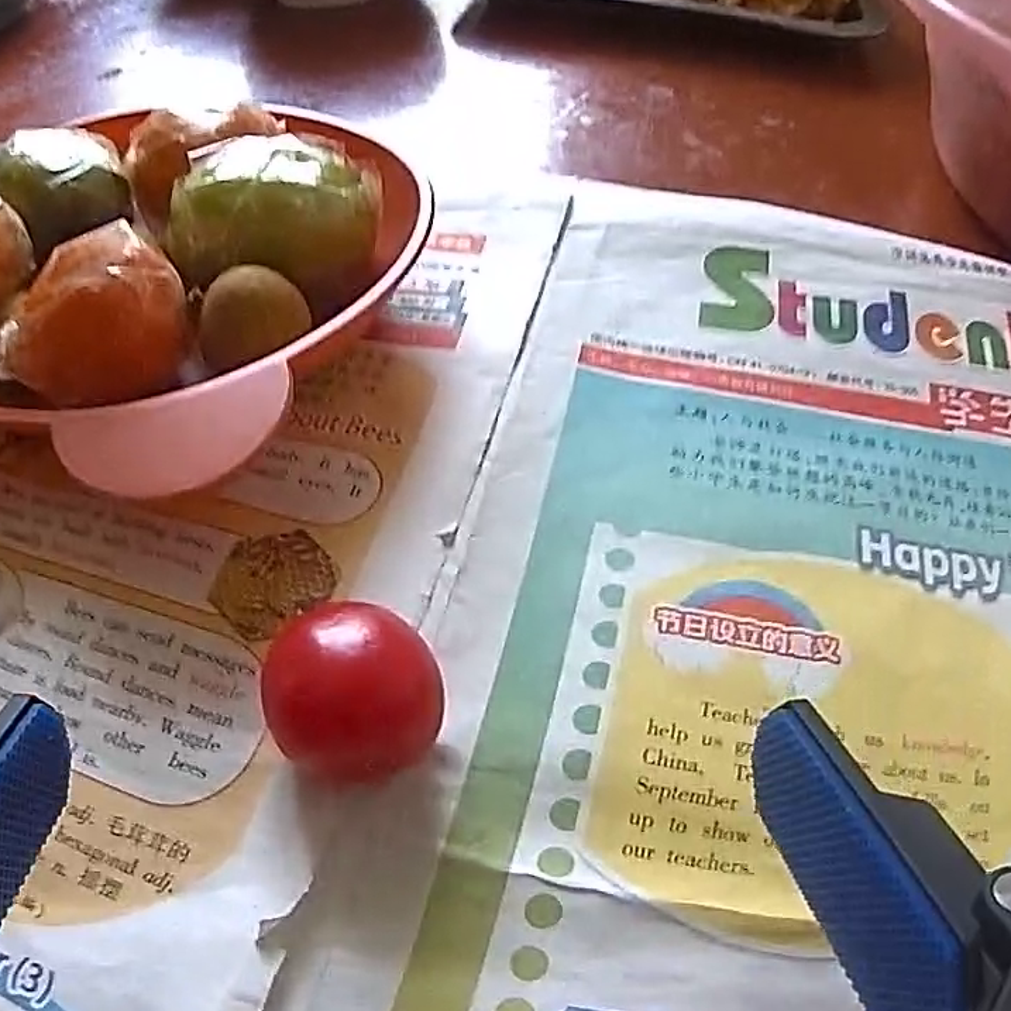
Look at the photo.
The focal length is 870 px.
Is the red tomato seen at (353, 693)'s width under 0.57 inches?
No
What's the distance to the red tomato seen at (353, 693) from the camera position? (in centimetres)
12.1
